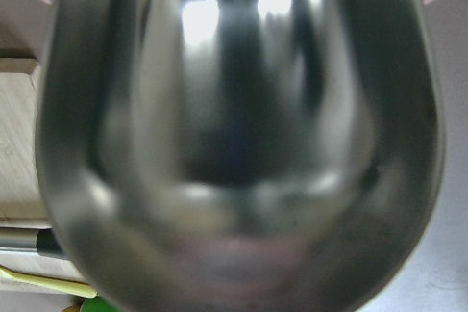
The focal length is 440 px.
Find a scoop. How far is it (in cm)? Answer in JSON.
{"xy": [240, 143], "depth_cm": 8.6}
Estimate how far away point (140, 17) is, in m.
0.09
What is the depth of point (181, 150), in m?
0.09
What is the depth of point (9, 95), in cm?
28.8
